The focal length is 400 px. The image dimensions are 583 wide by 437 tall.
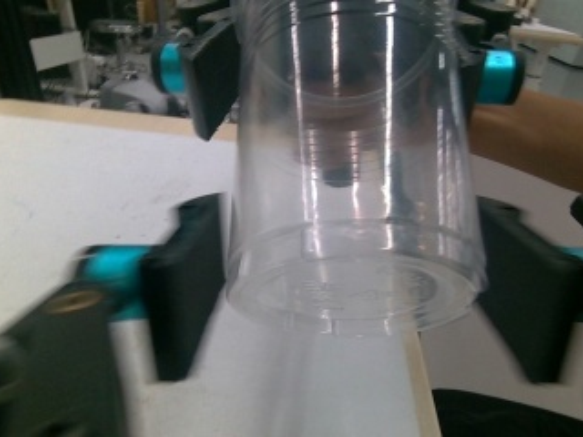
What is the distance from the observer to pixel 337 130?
8.3 cm

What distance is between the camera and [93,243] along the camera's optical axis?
0.32 m

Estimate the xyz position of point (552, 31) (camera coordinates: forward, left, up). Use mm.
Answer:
(2308, -1583, 1132)

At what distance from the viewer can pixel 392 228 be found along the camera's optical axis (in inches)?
3.03

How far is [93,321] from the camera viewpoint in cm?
6.5

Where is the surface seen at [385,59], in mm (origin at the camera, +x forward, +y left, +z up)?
(85, -20, 35)

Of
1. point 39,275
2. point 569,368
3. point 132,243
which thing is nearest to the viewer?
point 569,368

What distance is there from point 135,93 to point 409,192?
2.02m

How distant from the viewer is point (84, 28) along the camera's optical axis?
2.66m

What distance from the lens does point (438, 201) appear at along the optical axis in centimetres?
7.9

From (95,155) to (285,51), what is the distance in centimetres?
42.6

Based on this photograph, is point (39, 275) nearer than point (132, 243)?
Yes

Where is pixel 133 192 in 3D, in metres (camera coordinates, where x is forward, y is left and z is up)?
(0.393, 0.154, 0.026)

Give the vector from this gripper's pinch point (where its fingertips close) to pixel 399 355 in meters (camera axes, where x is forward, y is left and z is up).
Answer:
(0.135, -0.055, -0.080)

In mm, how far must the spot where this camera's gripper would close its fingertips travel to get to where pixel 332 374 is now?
147

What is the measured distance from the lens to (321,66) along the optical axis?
0.281ft

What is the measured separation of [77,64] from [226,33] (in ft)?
8.95

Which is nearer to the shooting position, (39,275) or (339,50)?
(339,50)

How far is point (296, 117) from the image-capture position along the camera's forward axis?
8.6 centimetres

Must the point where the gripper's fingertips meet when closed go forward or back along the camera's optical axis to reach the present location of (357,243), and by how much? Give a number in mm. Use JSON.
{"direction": "back", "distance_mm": 37}

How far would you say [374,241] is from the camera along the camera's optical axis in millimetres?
76

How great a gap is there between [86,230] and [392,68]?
31.6 centimetres

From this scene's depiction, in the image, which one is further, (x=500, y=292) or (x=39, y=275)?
(x=39, y=275)

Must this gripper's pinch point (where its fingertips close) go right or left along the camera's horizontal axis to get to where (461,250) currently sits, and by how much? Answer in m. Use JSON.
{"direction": "right", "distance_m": 0.020}

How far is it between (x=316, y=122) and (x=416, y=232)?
0.03 metres

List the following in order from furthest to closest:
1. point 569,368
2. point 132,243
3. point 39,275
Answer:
point 132,243 > point 39,275 > point 569,368
